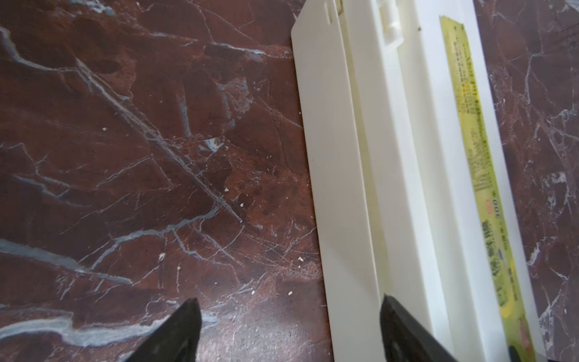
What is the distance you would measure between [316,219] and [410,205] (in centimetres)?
9.1

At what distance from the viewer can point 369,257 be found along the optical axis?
5.65 inches

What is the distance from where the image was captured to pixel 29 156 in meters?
0.129

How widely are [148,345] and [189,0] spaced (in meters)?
0.202

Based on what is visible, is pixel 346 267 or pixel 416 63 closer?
pixel 416 63

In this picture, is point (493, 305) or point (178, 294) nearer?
point (493, 305)

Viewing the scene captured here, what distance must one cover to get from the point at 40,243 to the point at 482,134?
26.2 cm

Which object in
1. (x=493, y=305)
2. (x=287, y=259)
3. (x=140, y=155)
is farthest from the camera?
(x=287, y=259)

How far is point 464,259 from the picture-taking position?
0.370 feet

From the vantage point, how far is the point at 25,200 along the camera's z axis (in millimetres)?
127

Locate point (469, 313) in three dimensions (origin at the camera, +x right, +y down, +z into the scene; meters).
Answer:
(0.088, 0.061, 0.111)

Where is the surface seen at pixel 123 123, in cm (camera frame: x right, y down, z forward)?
(-10.8, -3.5, 14.8)

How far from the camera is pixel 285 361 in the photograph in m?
0.177

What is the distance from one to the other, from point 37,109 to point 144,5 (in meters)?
0.091

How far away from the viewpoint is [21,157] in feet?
0.419

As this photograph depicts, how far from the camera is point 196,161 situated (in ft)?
0.536

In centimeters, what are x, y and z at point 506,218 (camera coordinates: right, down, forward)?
(12.9, 2.1, 13.6)

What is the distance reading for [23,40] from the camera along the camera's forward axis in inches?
5.19

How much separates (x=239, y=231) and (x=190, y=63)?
12.2 centimetres

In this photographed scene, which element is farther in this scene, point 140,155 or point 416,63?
point 140,155

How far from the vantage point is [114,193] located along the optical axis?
14.3 centimetres

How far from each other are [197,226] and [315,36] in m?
0.154

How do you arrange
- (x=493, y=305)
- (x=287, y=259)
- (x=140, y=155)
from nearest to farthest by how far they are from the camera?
(x=493, y=305) < (x=140, y=155) < (x=287, y=259)
